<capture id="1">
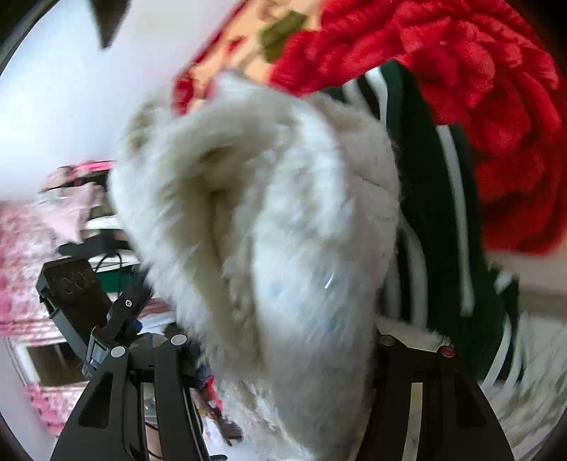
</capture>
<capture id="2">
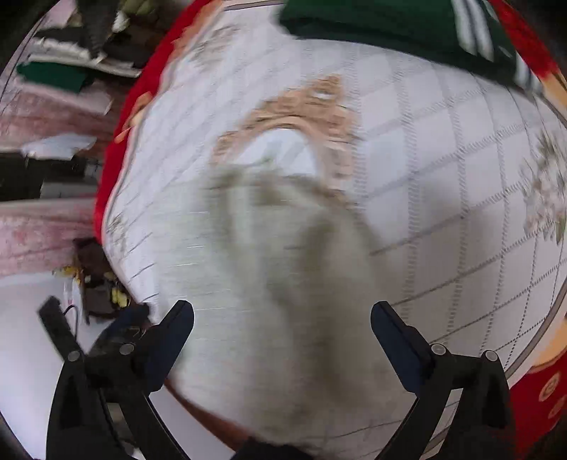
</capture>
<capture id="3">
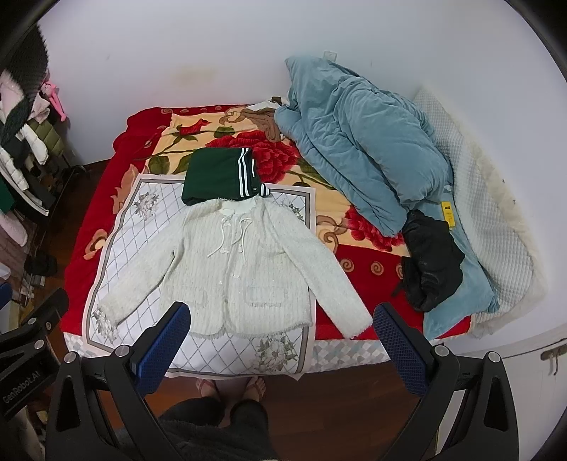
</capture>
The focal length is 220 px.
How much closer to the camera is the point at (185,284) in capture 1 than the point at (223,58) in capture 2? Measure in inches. 12.8 inches.
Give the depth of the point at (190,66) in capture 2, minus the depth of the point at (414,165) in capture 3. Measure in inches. -10.6 inches.
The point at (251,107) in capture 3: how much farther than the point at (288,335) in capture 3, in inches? 20.7 inches.
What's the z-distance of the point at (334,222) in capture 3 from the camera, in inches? 36.6 inches.
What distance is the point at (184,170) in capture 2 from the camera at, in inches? 17.6 inches.
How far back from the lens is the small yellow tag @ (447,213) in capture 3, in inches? 37.5 inches.
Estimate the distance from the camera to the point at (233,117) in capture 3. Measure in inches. 46.5 inches.
